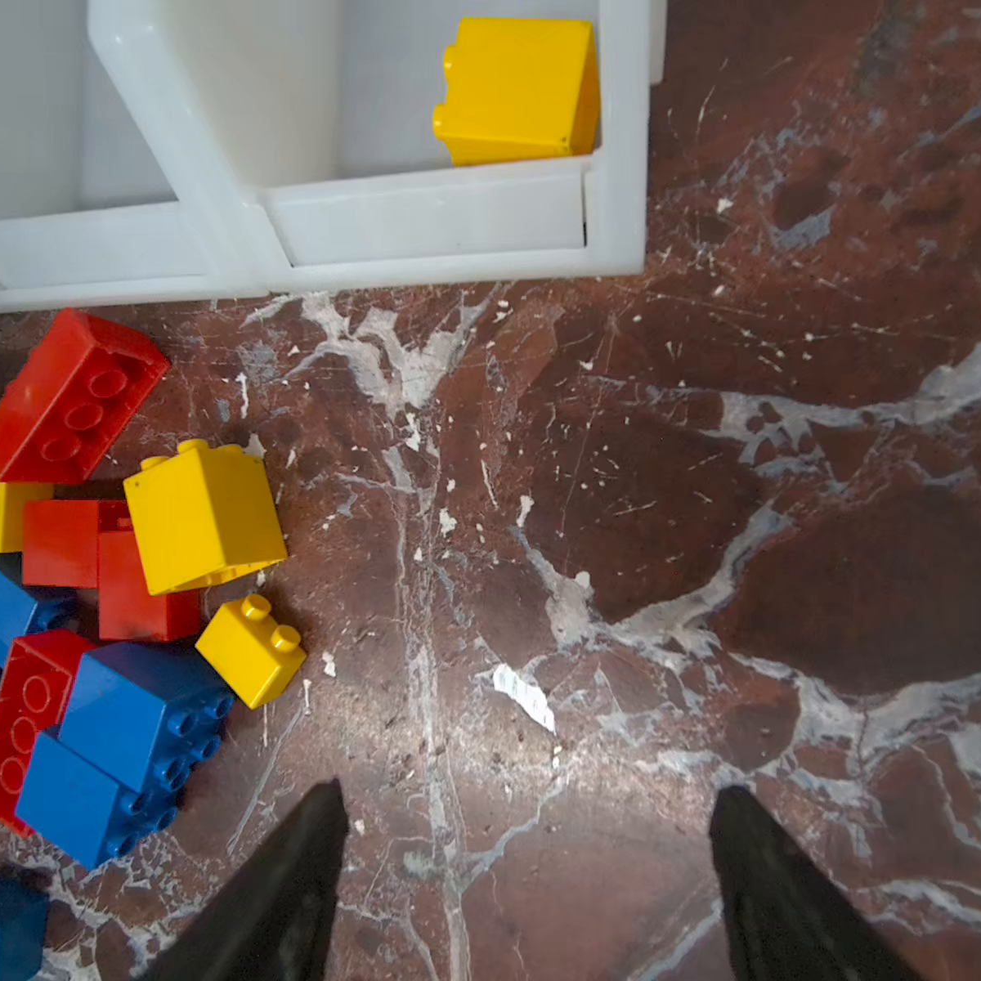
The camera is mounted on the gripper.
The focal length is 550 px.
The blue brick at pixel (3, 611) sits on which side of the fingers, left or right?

left

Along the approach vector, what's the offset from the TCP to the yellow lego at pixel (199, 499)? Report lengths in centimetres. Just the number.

10.1

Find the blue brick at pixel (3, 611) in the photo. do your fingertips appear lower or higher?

lower

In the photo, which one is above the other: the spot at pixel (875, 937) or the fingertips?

the fingertips

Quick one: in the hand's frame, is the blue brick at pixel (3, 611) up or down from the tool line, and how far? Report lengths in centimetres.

down by 5.3

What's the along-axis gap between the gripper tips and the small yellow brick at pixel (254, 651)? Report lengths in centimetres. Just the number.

9.0

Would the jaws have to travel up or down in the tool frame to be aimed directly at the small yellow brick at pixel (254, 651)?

down

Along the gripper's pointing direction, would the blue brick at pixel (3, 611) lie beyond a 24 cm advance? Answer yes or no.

no

